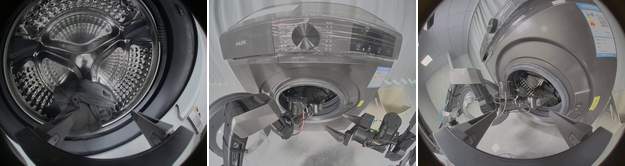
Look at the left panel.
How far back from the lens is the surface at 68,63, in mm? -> About 206 millimetres.
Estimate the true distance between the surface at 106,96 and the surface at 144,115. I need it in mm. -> About 132 millimetres.
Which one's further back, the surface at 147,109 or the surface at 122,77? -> The surface at 122,77.
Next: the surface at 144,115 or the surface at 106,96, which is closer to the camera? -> The surface at 144,115.
